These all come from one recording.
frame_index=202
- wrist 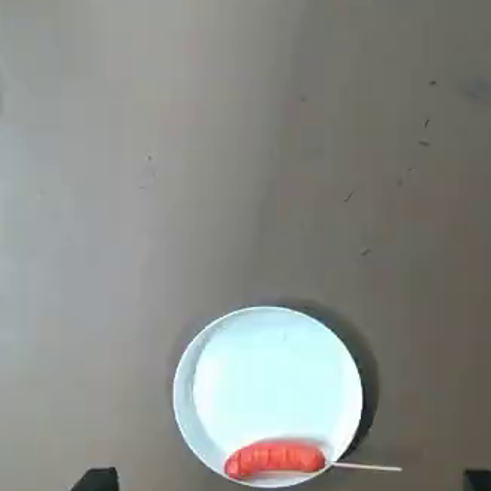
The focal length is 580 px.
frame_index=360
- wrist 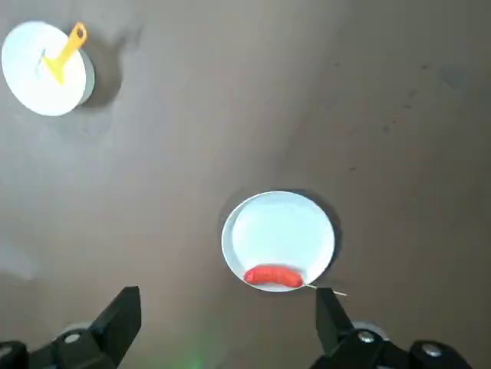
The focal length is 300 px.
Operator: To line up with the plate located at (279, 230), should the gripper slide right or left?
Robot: right
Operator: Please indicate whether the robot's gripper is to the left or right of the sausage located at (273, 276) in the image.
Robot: left
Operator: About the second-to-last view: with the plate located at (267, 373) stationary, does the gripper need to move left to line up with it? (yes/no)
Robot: Yes.
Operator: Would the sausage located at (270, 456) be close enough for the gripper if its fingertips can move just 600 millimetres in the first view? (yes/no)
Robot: Yes.
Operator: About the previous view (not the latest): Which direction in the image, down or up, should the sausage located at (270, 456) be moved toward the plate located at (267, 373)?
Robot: up
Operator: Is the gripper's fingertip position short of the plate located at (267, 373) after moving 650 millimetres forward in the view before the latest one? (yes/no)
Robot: No.
